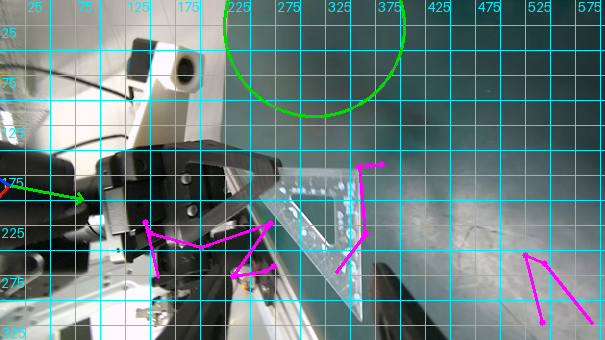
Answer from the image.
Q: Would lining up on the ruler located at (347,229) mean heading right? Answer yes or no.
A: Yes
